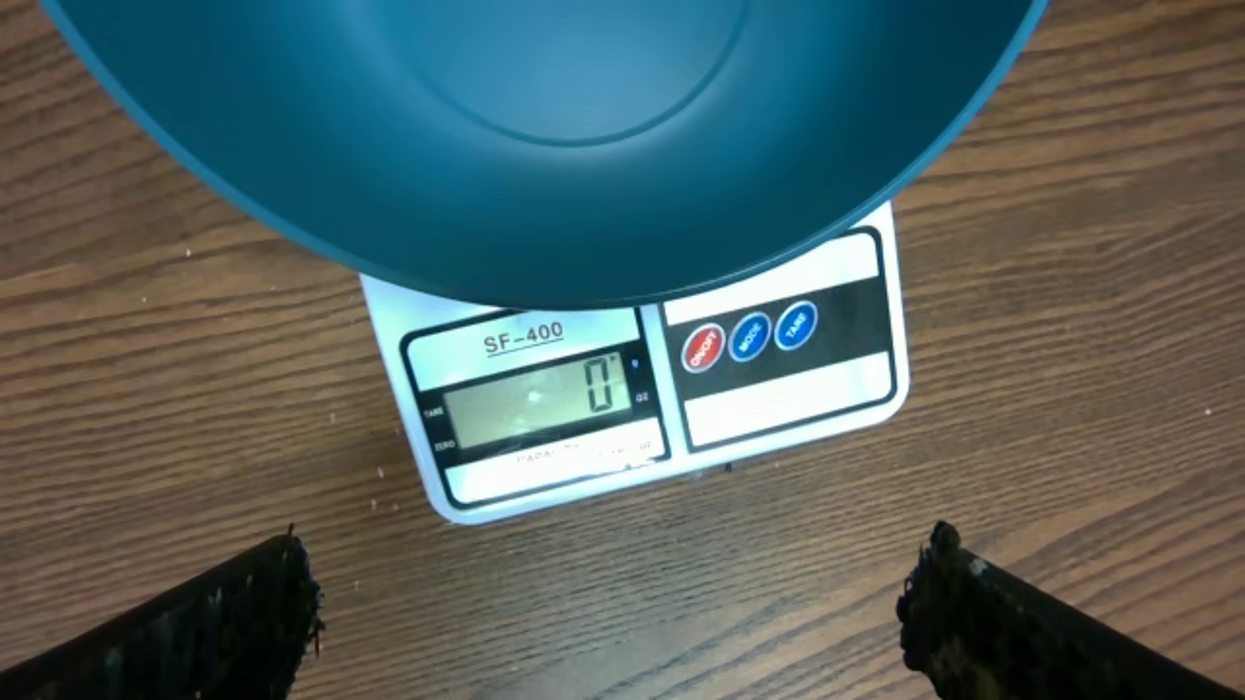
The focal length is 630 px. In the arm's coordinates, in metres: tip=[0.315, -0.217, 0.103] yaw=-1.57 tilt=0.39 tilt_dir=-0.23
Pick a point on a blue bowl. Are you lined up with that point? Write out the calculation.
Blue bowl: pixel (537, 154)
Spot straight below the gripper: (593, 440)
Gap right in the picture: about -0.016 m
Gap up in the picture: about 0.081 m
Picture right, in the arm's axes = (cos(yaw), sin(yaw)) = (cos(-1.57), sin(-1.57)) = (0.001, -1.000)
Picture up, in the arm's axes = (-sin(yaw), cos(yaw)) = (1.000, 0.001)
Move = gap right * picture right + gap up * picture up = -0.016 * (0.001, -1.000) + 0.081 * (1.000, 0.001) = (0.081, 0.016) m
Target = tip + move = (0.315, -0.217) + (0.081, 0.016) = (0.396, -0.201) m
Distance to move = sqrt(0.081^2 + 0.016^2) = 0.083 m
Lined up (within 0.02 m)? 0.083 >= 0.02, so no
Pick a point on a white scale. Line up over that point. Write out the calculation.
White scale: pixel (569, 405)
Spot straight below the gripper: (593, 440)
Gap right in the picture: about -0.008 m
Gap up in the picture: about 0.011 m
Picture right, in the arm's axes = (cos(yaw), sin(yaw)) = (cos(-1.57), sin(-1.57)) = (0.001, -1.000)
Picture up, in the arm's axes = (-sin(yaw), cos(yaw)) = (1.000, 0.001)
Move = gap right * picture right + gap up * picture up = -0.008 * (0.001, -1.000) + 0.011 * (1.000, 0.001) = (0.011, 0.008) m
Target = tip + move = (0.315, -0.217) + (0.011, 0.008) = (0.326, -0.209) m
Distance to move = sqrt(0.011^2 + 0.008^2) = 0.014 m
Lined up to begin with (within 0.02 m)? 0.014 < 0.02, so yes
